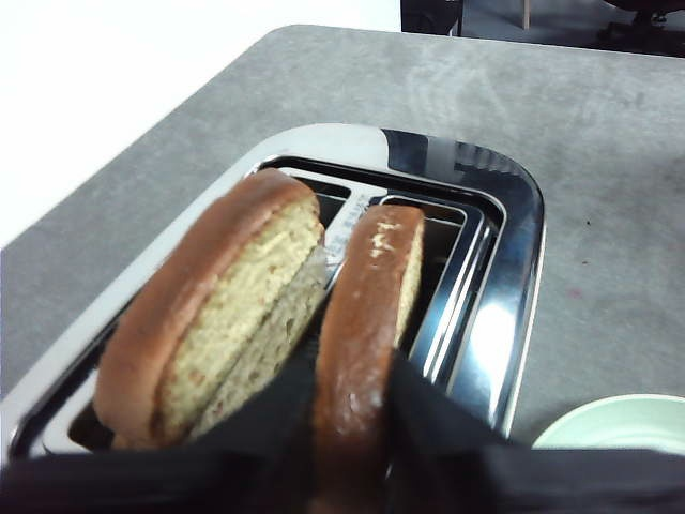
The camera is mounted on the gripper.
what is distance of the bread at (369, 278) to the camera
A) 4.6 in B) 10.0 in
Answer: A
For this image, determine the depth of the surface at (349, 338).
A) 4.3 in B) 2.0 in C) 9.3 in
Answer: A
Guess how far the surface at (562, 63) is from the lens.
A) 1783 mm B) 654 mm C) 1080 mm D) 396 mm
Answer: B
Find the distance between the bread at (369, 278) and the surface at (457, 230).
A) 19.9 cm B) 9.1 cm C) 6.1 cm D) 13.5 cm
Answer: B
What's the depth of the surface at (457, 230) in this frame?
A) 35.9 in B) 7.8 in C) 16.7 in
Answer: B
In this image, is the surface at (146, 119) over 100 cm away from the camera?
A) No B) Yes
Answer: A
